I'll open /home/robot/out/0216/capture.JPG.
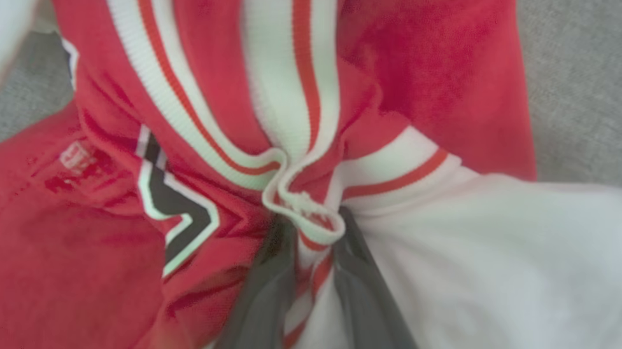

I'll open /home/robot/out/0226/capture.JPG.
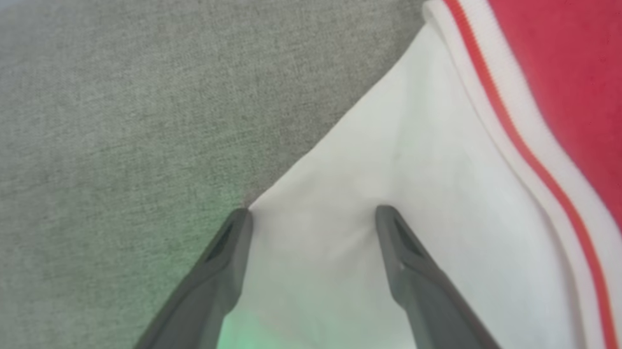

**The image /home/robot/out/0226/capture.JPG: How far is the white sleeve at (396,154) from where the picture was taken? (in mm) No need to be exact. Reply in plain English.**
115 mm or so.

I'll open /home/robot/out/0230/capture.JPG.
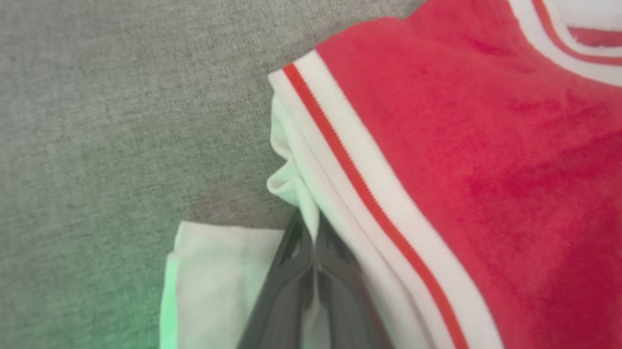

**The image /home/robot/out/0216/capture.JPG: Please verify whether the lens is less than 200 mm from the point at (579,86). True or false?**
true

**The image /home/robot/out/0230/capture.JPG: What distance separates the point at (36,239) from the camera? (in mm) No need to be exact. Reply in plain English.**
I'd say 105 mm.

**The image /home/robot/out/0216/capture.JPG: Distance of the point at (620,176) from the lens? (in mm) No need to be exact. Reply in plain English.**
Depth: 98 mm.

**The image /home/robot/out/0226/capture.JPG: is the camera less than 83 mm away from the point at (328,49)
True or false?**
false

